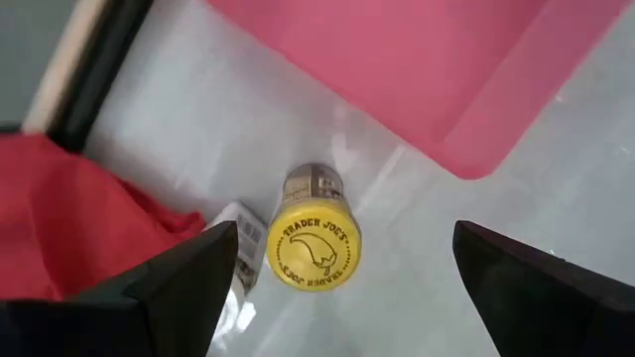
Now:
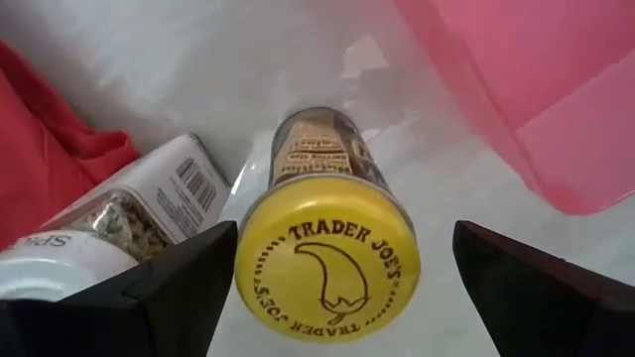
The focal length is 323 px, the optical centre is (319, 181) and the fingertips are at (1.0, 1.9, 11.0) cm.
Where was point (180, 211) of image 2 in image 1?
[242, 245]
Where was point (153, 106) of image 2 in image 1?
[209, 191]
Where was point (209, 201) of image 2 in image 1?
[258, 237]
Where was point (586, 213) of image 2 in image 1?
[484, 175]
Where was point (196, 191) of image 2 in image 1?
[249, 233]
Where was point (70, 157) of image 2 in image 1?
[171, 233]
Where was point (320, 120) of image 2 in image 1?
[302, 173]
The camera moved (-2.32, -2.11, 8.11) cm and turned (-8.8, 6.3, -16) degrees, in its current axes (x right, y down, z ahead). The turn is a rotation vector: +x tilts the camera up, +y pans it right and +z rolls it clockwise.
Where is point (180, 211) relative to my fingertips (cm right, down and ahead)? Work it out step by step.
Same point in image 1: (242, 245)
Lens distortion: small
With the camera's turn undone = (242, 245) rotated by (8.8, -6.3, 16) degrees = (197, 167)
Shift in y = 167 - 211 = -44 px
Pixels from centre = 167 - 181 = -14 px
Depth = (focal length * move down - pixels from centre * move ahead) / shift = (323 * (-2.11) - (-14) * 8.11) / (-44) = (-681.53 - (-113.54)) / (-44) = -567.99 / (-44) = 12.9 cm
Right of the camera = (x - centre x) * depth / focal length = (180 - 319) * 12.9 / 323 = -5.6 cm
Down from the camera = (y - centre y) * depth / focal length = (211 - 181) * 12.9 / 323 = 1.2 cm
Offset = (right, down, depth) - fingertips = (-5.6, 1.2, 12.9) - (1.0, 1.9, 11.0) = (-6.6, -0.7, 1.9) cm
If I closed now, would that point be between the fingertips? no
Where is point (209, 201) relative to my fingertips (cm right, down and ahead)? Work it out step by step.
Same point in image 1: (258, 237)
Lens distortion: small
With the camera's turn undone = (258, 237) rotated by (8.8, -6.3, 16) degrees = (215, 164)
Shift in y = 164 - 201 = -37 px
Pixels from centre = 164 - 181 = -17 px
Depth = (focal length * move down - pixels from centre * move ahead) / shift = (323 * (-2.11) - (-17) * 8.11) / (-37) = (-681.53 - (-137.87)) / (-37) = -543.66 / (-37) = 14.7 cm
Right of the camera = (x - centre x) * depth / focal length = (209 - 319) * 14.7 / 323 = -5.0 cm
Down from the camera = (y - centre y) * depth / focal length = (201 - 181) * 14.7 / 323 = 0.9 cm
Offset = (right, down, depth) - fingertips = (-5.0, 0.9, 14.7) - (1.0, 1.9, 11.0) = (-6.0, -1.0, 3.7) cm
If I closed now, would that point be between the fingertips? no
